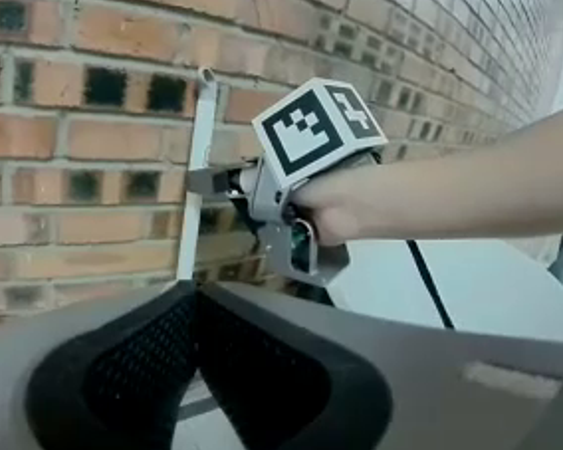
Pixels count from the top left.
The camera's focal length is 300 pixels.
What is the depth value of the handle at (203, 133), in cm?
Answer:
Maybe 34.8cm.
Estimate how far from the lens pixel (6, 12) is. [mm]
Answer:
Somewhere near 144mm.
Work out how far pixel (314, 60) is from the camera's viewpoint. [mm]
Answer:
It's roughly 395mm from the lens.
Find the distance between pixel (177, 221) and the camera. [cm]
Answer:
40.5cm from the camera.
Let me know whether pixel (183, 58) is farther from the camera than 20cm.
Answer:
yes
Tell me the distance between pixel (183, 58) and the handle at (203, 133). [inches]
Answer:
Best guess: 3.9in.
